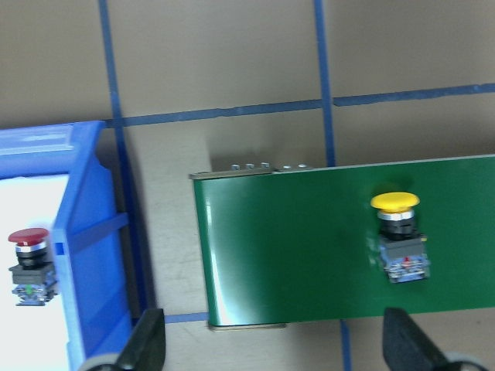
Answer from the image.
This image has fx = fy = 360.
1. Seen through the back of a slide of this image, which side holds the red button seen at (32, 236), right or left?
Right.
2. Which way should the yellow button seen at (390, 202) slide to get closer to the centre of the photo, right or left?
Left.
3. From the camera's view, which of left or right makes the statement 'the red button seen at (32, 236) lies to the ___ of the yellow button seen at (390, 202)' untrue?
Right.
